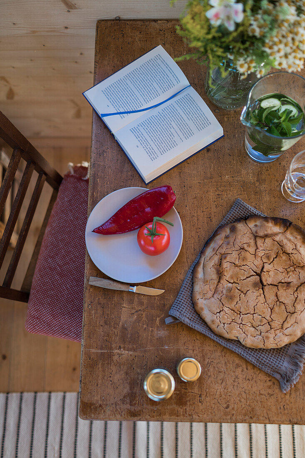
- true width of the kitchen knife near 123,287: 1.6 cm.
- the book page near 169,131 longest visible dimension: 21.3 cm.
- longest side of the kitchen knife near 123,287: 15.8 cm.
- the book page near 169,131 est. width: 13.0 cm.
- the white ceramic plate near 126,245 width estimate: 20.3 cm.
- the open book near 154,113 camera distance: 86.8 cm.
